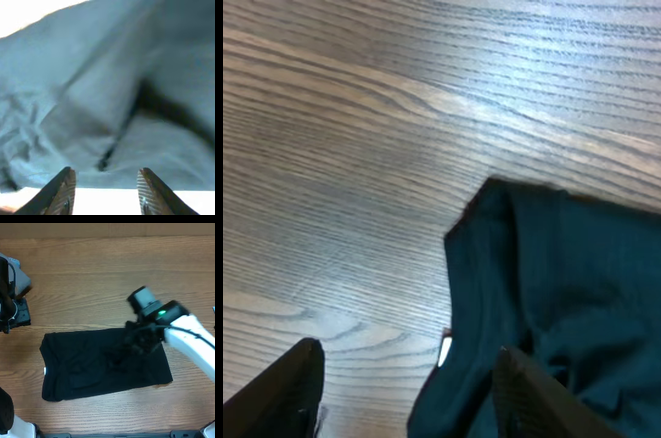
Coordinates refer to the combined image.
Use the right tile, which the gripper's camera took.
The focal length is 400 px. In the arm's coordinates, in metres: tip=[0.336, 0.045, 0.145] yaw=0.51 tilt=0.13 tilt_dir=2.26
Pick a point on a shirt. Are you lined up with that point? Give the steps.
Shirt: at (629, 318)
Going straight down, the gripper lands at: (416, 193)
Gap right in the image ≈ 0.144 m
Gap up in the image ≈ -0.082 m
Image right, in the arm's axes = (cos(yaw), sin(yaw)) = (cos(0.51), sin(0.51)) = (0.873, 0.488)
Image up, in the arm's axes = (-sin(yaw), cos(yaw)) = (-0.488, 0.873)
Move = gap right × image right + gap up × image up = 0.144 × (0.873, 0.488) + (-0.082) × (-0.488, 0.873) = (0.166, -0.001) m
New position = tip + move = (0.336, 0.045) + (0.166, -0.001) = (0.502, 0.044) m
Distance to move = √(0.166² + (-0.001)²) = 0.166 m
Lined up (within 0.02 m)? 0.166 ≥ 0.02, so no
